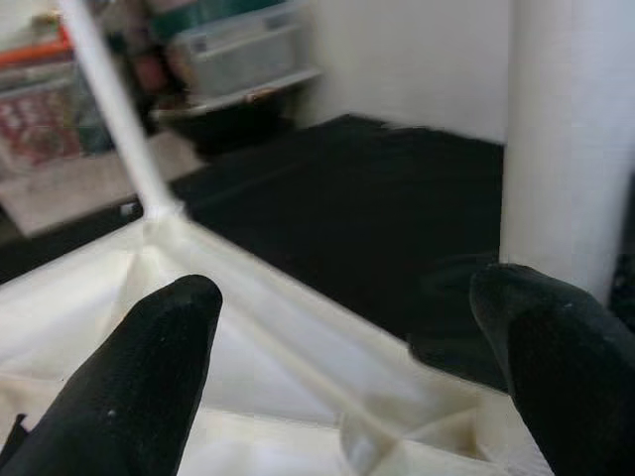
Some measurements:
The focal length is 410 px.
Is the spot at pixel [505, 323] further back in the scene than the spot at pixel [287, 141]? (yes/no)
no

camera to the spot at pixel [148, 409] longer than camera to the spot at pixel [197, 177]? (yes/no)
no

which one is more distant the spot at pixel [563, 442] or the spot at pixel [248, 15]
Comparing the spot at pixel [248, 15] and the spot at pixel [563, 442], the more distant object is the spot at pixel [248, 15].

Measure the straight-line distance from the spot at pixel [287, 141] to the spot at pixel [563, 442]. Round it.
The Euclidean distance from the spot at pixel [287, 141] to the spot at pixel [563, 442] measures 82 centimetres.

